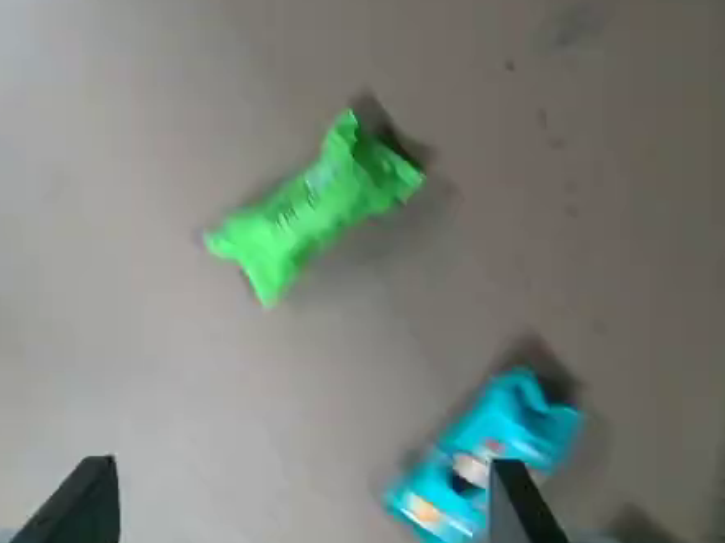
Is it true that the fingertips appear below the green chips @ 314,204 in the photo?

yes

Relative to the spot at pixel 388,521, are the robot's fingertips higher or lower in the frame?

higher

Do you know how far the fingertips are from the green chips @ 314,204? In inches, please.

approximately 8.3 inches

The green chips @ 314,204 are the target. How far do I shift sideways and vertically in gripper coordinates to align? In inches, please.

left 0.3 inches, then up 2.1 inches

